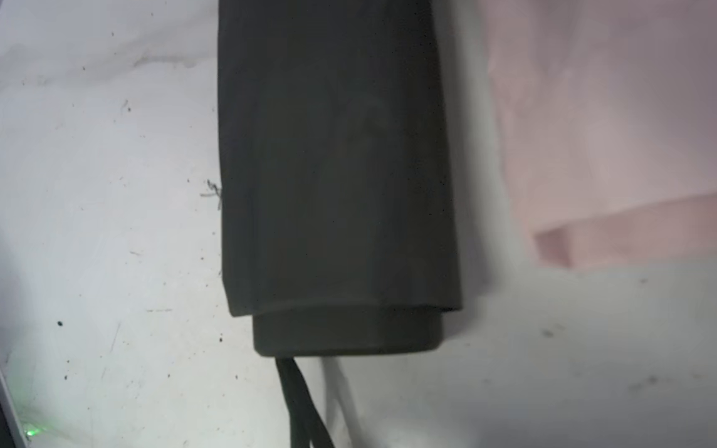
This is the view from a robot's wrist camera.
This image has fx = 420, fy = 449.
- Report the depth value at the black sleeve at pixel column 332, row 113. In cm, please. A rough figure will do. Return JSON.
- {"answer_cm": 11}
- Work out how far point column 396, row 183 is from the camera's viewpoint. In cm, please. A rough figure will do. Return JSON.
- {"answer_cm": 10}
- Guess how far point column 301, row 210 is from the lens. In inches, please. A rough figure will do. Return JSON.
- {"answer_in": 4}
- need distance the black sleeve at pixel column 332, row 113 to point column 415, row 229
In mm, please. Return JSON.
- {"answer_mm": 36}
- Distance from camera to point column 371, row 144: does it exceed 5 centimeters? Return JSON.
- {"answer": true}
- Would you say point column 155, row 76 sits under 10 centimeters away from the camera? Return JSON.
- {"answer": false}
